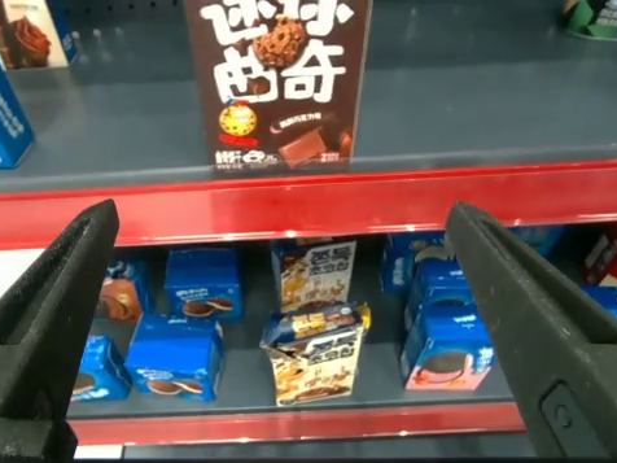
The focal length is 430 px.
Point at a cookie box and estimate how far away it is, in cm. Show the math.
Position in the image: (175, 352)
Edge pixels: (170, 396), (177, 318)
Size in pixels = √((177 - 170)² + (396 - 318)²) = 78 px
Real size ≈ 10.2 cm
Distance from the camera = focal length · real size / size in pixels = 430 · 10.2 / 78 = 56.2 cm
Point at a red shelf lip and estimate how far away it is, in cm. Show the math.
Position in the image: (581, 192)
Edge pixels: (247, 179), (250, 239)
Size in pixels = √((250 - 247)² + (239 - 179)²) = 60 px
Real size ≈ 4.0 cm
Distance from the camera = focal length · real size / size in pixels = 430 · 4.0 / 60 = 28.7 cm
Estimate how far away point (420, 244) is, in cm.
59.6
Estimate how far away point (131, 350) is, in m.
0.529
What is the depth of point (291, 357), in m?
0.471
